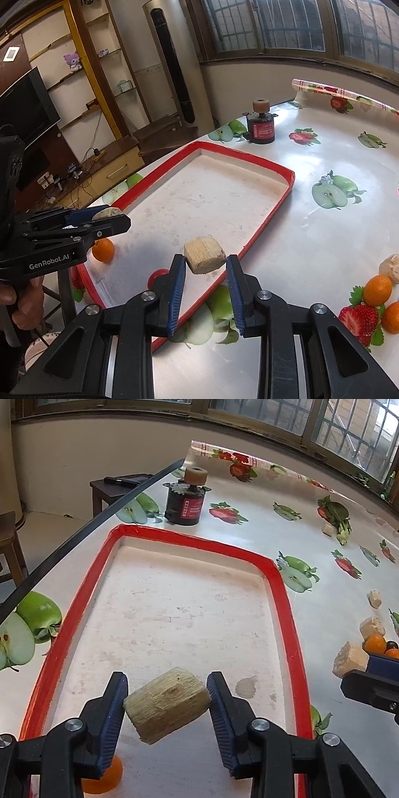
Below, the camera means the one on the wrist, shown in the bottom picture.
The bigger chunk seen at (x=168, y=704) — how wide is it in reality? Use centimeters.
3.6 cm

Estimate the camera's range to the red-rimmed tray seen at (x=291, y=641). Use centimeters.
21.6 cm

